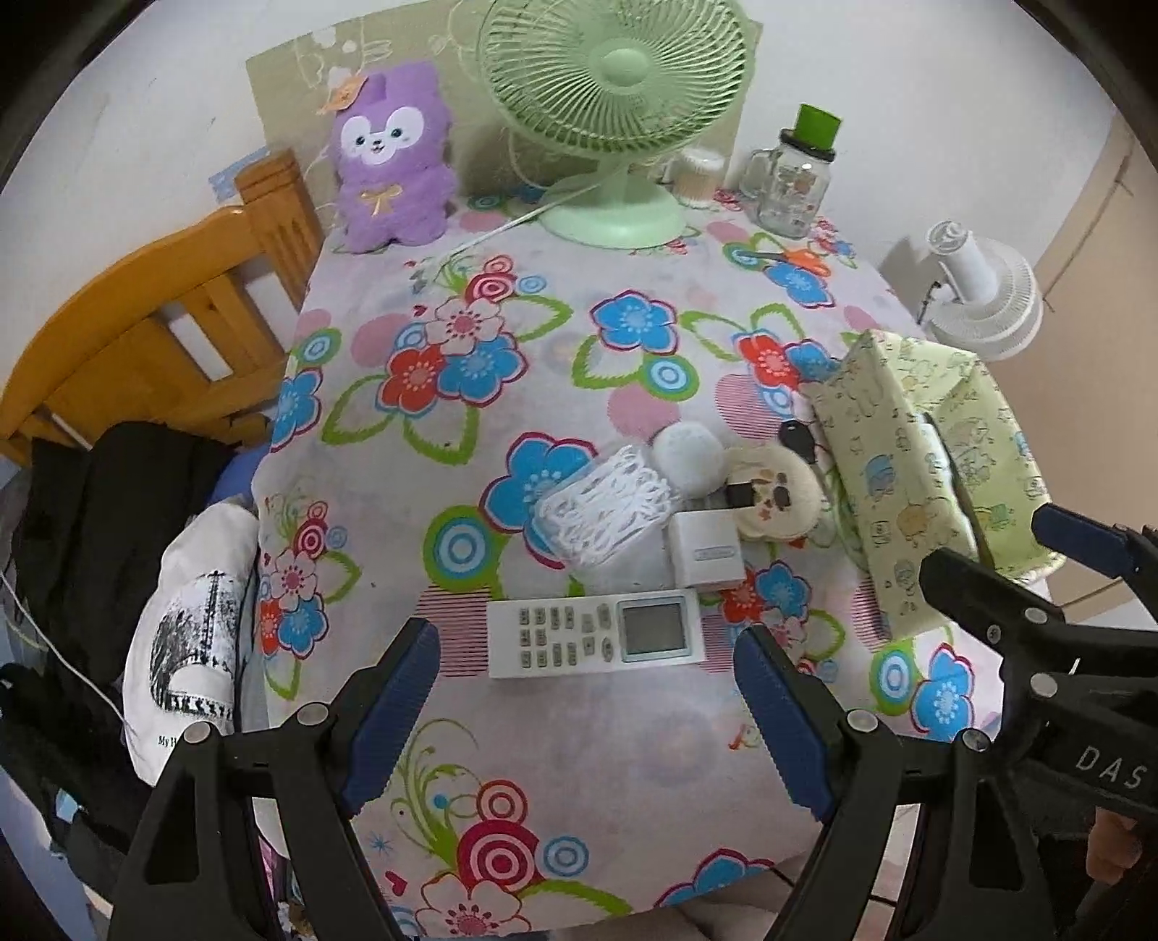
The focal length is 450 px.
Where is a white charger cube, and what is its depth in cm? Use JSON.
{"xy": [706, 554], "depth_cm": 25.4}
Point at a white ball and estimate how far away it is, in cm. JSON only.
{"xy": [688, 449], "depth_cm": 28.5}
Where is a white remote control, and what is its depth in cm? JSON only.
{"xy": [596, 634], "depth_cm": 23.7}
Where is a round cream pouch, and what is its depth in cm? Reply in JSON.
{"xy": [775, 493], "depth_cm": 29.0}
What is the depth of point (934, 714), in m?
0.231
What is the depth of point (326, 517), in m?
0.274
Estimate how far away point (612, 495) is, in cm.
27.1
